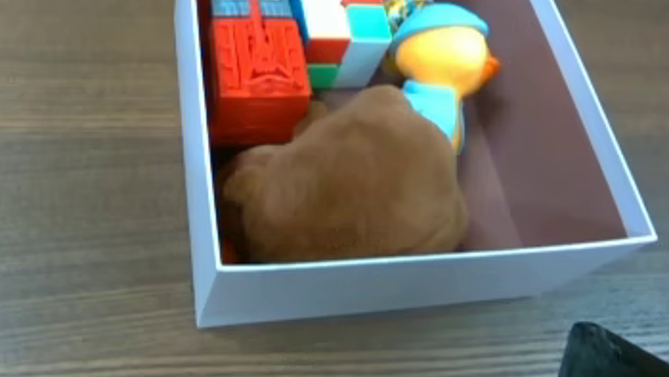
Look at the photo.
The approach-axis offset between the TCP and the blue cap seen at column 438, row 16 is 25.9 cm.
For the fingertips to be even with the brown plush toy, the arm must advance 14.9 cm.
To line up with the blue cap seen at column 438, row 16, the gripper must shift right.
